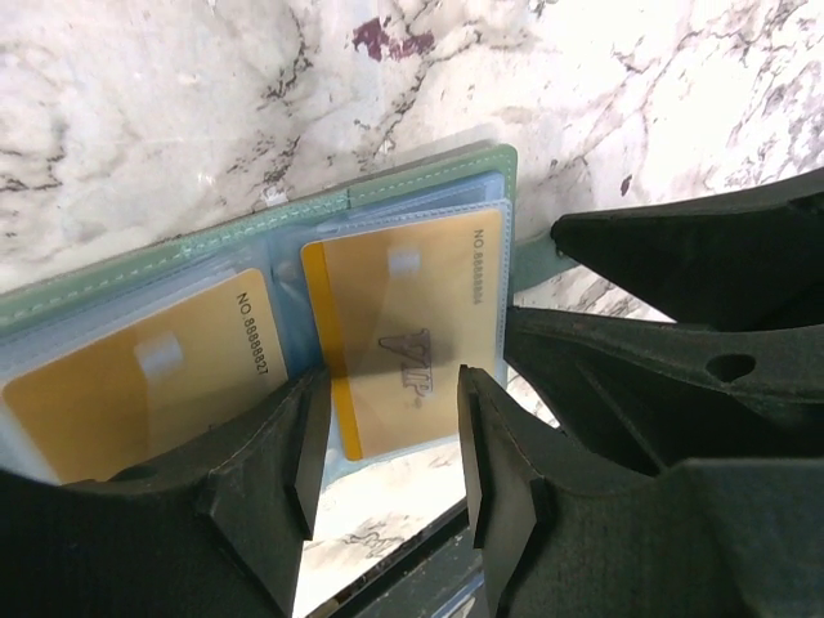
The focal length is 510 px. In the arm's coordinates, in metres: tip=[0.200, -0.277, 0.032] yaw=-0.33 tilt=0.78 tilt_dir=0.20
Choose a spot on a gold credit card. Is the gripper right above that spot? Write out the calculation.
Gold credit card: at (152, 385)
Spot straight below the gripper: (381, 370)
Offset right in the picture: about -0.059 m
Offset up in the picture: about 0.020 m (measured parallel to the ground, though from here the point appears below the landing spot)
Picture right, in the arm's axes = (cos(yaw), sin(yaw)) = (cos(-0.33), sin(-0.33)) = (0.946, -0.324)
Picture up, in the arm's axes = (-sin(yaw), cos(yaw)) = (0.324, 0.946)
Move = offset right * picture right + offset up * picture up = -0.059 * (0.946, -0.324) + 0.020 * (0.324, 0.946) = (-0.049, 0.038) m
New position = tip + move = (0.200, -0.277) + (-0.049, 0.038) = (0.151, -0.239) m
Distance to move = sqrt((-0.049)^2 + 0.038^2) = 0.062 m
Lined up (within 0.02 m)? 0.062 >= 0.02, so no
